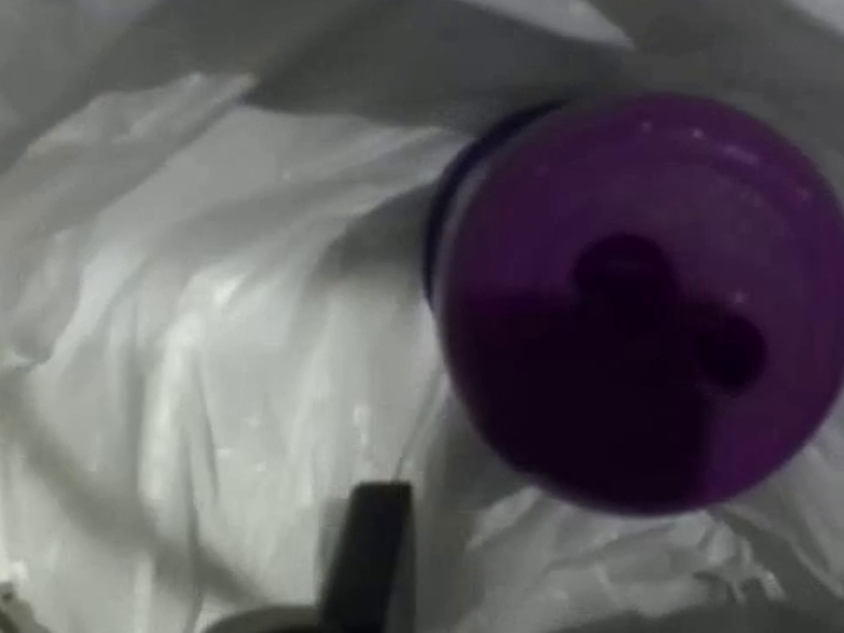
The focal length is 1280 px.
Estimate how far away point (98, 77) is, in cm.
15.5
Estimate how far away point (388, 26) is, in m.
0.164
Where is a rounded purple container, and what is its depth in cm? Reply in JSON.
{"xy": [641, 239], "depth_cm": 12.7}
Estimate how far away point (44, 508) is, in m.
0.179
